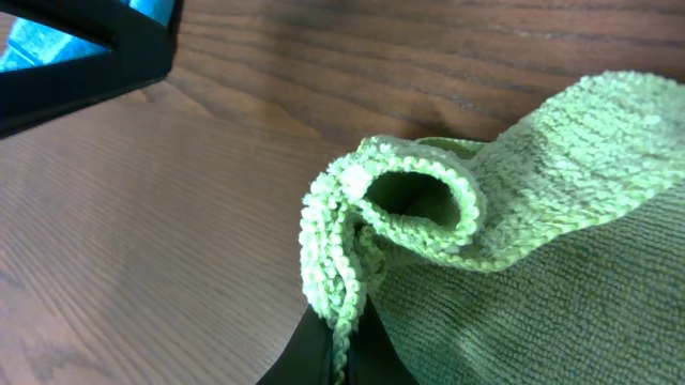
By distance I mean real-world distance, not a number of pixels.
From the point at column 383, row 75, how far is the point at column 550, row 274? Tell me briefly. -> I'd say 4.4in.
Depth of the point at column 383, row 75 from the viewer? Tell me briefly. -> About 6.7in.
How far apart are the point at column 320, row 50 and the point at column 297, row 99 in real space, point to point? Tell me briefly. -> Somewhere around 1.2in.
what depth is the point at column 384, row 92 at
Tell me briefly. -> 6.6in from the camera.
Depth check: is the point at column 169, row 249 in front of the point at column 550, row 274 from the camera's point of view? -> no
